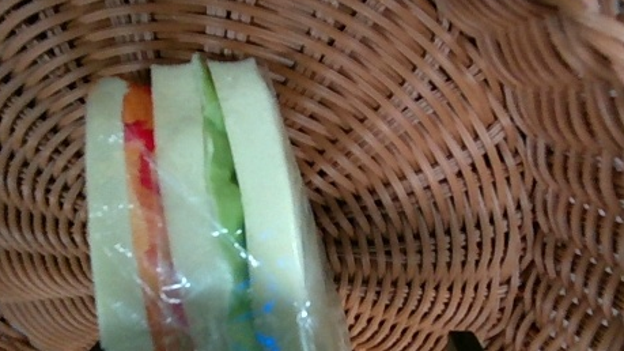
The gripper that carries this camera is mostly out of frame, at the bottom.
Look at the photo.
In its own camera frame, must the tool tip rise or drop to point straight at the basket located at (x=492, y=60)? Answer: up
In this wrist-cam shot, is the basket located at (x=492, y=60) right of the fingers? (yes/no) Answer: yes
